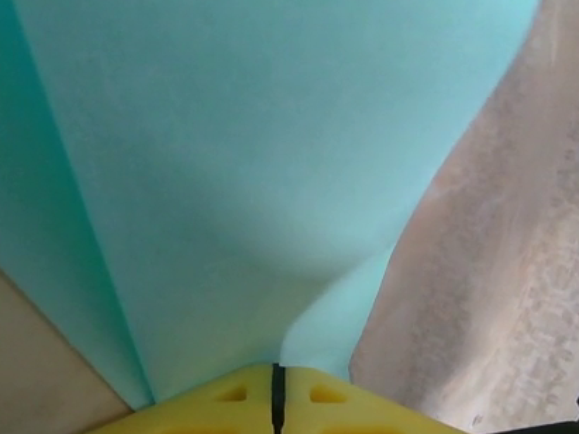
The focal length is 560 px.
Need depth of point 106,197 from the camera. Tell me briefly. The depth of point 106,197 is 6.4 cm.
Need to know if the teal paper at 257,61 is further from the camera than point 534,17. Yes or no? no
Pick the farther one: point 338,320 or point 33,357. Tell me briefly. Looking at point 338,320 and point 33,357, the one further back is point 338,320.
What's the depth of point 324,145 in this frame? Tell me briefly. The range from the camera to point 324,145 is 9.5 cm.
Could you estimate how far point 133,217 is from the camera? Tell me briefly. Point 133,217 sits 6.8 cm from the camera.
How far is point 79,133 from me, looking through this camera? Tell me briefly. Measured from the camera, point 79,133 is 5.9 cm away.
